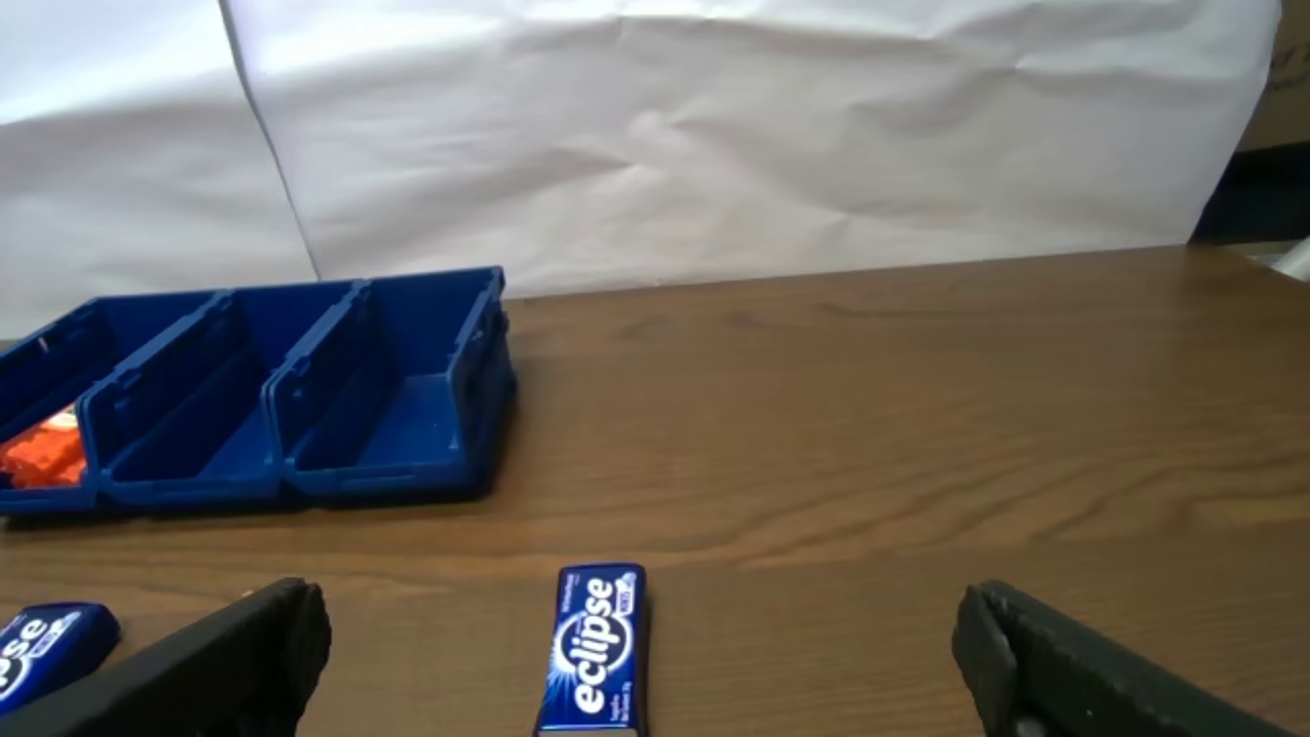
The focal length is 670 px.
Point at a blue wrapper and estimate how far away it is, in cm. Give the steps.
Pixel: (594, 703)
Edge pixels: (551, 649), (645, 651)
Span in pixels = √((645 − 551)² + (651 − 649)²) = 94 px
Actual span ≈ 3.7 cm
Depth = focal length × actual span ÷ span in pixels = 670 × 3.7 ÷ 94 = 26.4 cm
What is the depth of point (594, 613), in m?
0.275
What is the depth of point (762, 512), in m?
0.355
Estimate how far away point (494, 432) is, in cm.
40.4
